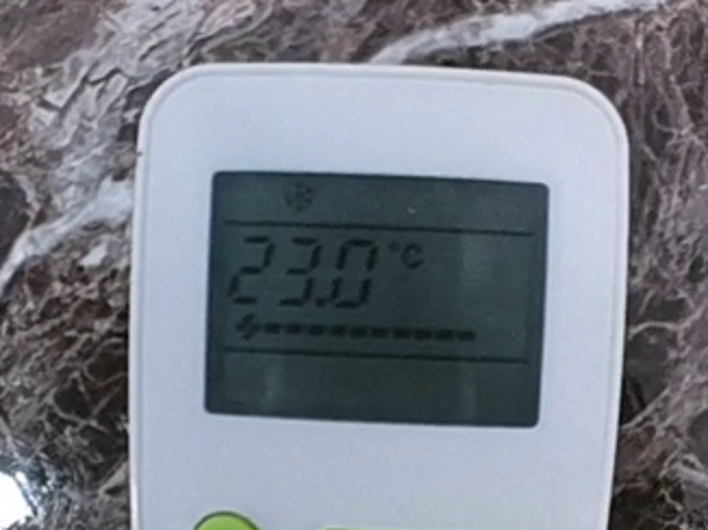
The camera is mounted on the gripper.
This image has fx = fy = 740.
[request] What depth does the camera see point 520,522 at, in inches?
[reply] Roughly 3 inches.
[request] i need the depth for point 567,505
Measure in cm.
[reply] Looks like 8 centimetres.
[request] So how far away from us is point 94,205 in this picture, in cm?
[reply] 10 centimetres from the camera.
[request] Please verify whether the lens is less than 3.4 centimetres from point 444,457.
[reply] No.
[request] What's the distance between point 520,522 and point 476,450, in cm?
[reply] Best guess: 1 centimetre.
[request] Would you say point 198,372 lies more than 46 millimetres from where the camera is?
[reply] Yes.
